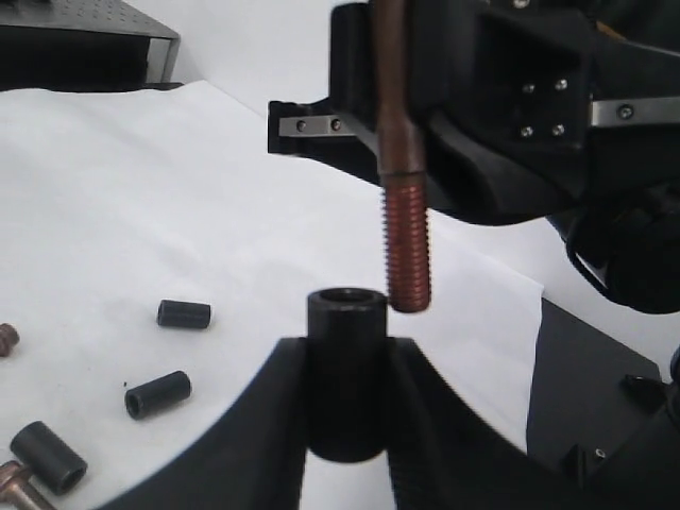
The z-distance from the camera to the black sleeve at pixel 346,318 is 10.4 cm.
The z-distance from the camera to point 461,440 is 7.6 cm.
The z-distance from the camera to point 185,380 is 31.4 cm.
